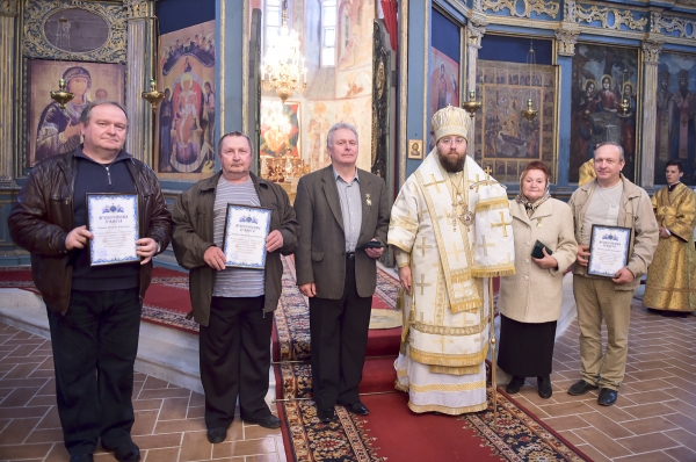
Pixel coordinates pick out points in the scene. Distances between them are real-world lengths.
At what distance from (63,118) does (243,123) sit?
3623 mm

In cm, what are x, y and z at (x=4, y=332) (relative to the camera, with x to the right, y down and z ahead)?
(-387, 114, 628)

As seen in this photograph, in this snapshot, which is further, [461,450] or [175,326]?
[175,326]

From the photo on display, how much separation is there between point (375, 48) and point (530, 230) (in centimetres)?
582

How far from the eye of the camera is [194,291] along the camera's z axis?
11.6 ft

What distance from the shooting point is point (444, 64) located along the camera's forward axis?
9.48 m

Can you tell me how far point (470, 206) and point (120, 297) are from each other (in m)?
2.37

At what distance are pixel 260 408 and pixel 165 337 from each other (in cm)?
195

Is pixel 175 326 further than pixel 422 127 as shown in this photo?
No

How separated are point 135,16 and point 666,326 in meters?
9.20

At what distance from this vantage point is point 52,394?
450 centimetres

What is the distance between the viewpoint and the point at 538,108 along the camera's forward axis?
11.8 m

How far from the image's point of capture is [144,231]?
10.6 ft

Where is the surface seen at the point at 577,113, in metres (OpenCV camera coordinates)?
(4.95, -2.55, 12.05)

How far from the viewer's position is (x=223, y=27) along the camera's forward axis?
7.91 m

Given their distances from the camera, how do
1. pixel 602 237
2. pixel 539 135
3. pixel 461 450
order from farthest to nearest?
1. pixel 539 135
2. pixel 602 237
3. pixel 461 450

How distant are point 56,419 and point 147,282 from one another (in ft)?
5.17

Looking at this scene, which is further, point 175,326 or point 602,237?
point 175,326

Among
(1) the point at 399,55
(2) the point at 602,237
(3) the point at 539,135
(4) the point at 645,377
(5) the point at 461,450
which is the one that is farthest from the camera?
(3) the point at 539,135

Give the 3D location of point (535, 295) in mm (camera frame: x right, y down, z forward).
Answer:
(1421, 488, 4227)

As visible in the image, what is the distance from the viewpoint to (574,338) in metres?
6.26

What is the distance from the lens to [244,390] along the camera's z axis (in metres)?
3.80

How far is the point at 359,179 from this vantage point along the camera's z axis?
12.8ft
